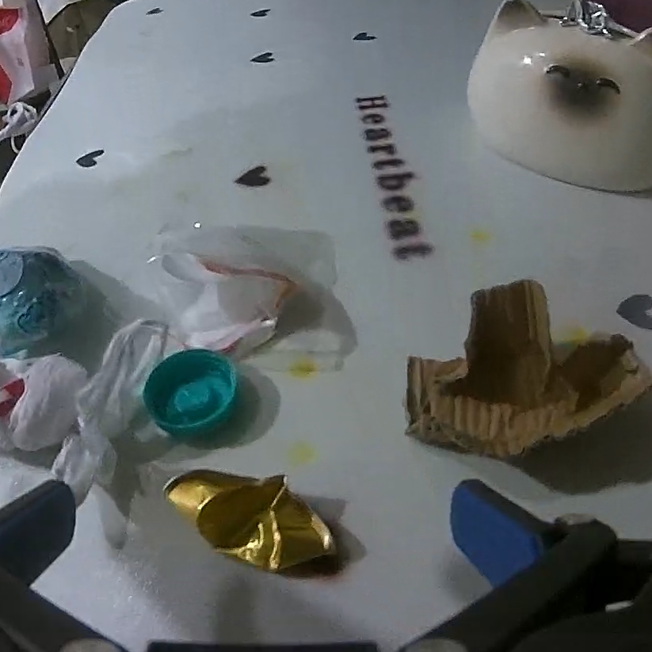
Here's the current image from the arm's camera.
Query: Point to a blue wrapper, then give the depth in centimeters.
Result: (x=20, y=293), 31.5 centimetres
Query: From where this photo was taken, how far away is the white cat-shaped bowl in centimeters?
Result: Looks like 33.0 centimetres.
